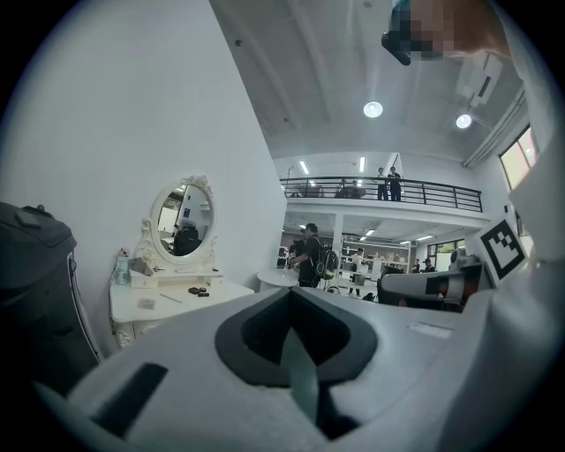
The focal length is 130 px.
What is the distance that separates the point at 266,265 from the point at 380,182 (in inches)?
165.13

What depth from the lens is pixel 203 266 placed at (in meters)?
1.046

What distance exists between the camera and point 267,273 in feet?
6.155

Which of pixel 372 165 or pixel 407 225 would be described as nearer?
pixel 407 225

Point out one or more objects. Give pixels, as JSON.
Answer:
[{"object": "vanity", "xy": [169, 303]}]

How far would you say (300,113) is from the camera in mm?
3699

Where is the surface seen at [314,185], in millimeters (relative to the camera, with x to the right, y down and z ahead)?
(1020, -1380, 4599)

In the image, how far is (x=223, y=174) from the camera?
46.43 inches

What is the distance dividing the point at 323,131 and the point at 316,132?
0.834 feet

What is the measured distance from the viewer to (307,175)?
5599 mm

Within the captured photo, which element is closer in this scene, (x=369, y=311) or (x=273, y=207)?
(x=369, y=311)

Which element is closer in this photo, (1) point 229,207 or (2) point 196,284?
(2) point 196,284

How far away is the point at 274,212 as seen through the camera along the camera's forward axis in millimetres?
2222

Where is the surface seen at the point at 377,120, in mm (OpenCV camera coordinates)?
(2787, -3182, 2974)

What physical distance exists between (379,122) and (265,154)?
400.3 centimetres

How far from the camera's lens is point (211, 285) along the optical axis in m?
0.935

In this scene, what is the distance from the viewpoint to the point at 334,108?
3199 millimetres

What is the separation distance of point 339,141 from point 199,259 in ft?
17.116
